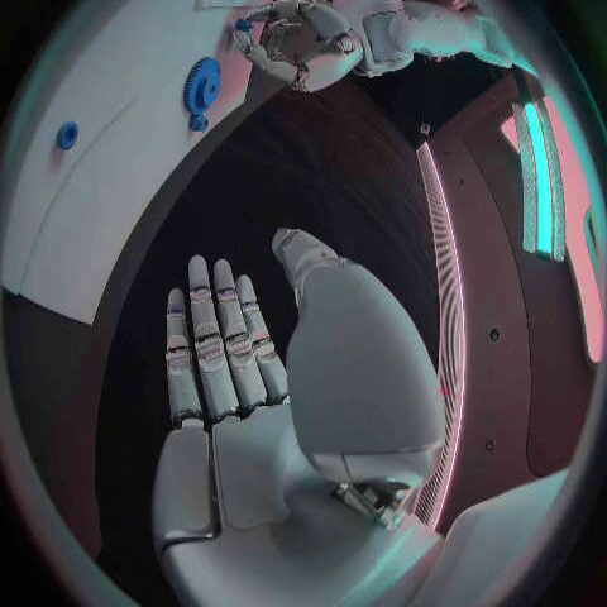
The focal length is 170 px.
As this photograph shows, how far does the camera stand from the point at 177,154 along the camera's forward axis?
0.518ft

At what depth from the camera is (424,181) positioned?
1894 mm
